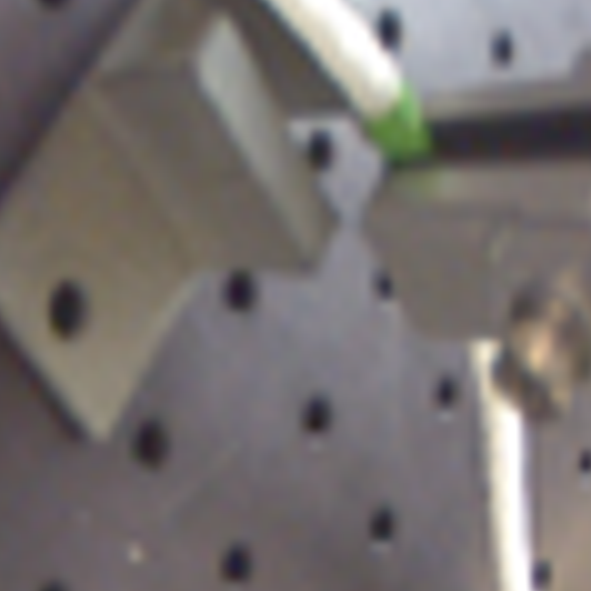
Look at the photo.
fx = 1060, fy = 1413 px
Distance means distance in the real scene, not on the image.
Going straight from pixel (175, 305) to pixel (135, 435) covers 2.4 centimeters.
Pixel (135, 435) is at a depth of 17.4 centimeters.
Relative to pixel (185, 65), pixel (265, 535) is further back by 4.8 centimeters.
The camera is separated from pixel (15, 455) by 14.7 centimeters.
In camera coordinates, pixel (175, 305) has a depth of 16.0 centimeters.
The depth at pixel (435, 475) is 20.6 centimeters.
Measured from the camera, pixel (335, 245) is 18.5 centimeters away.
